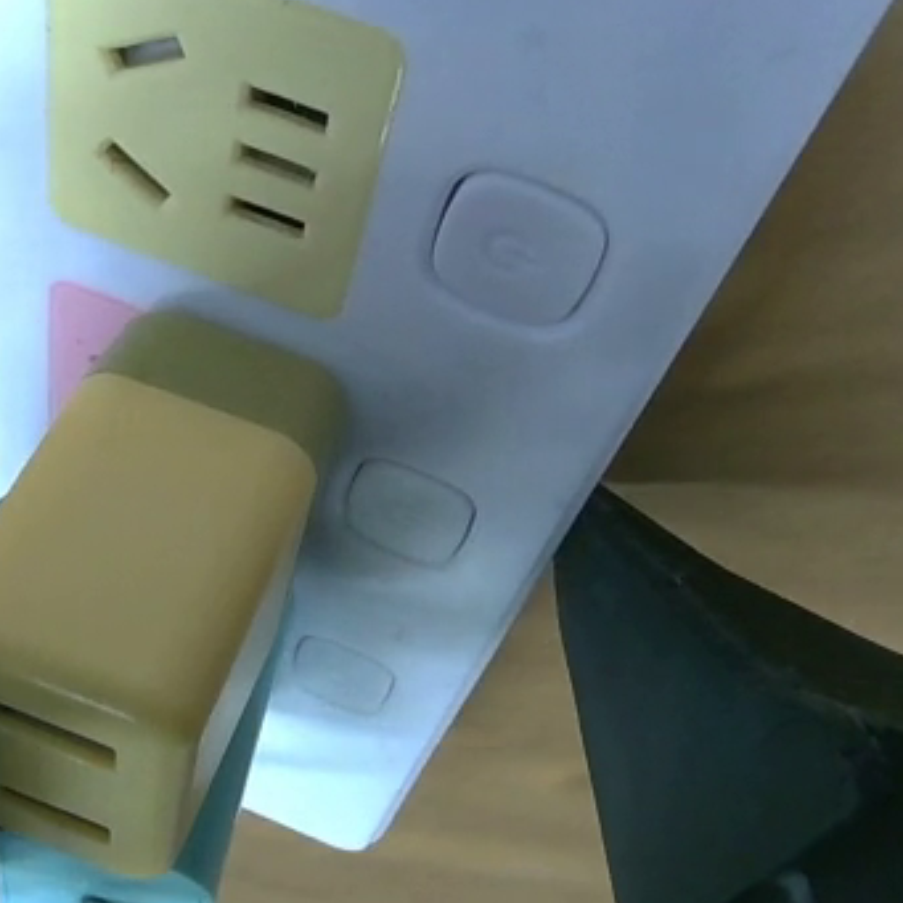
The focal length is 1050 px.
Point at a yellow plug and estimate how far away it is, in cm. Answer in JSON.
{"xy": [104, 628], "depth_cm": 8.6}
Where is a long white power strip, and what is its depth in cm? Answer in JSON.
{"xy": [417, 54], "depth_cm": 8.0}
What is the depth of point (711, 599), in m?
0.10
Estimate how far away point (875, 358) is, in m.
0.12
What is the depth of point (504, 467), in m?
0.11
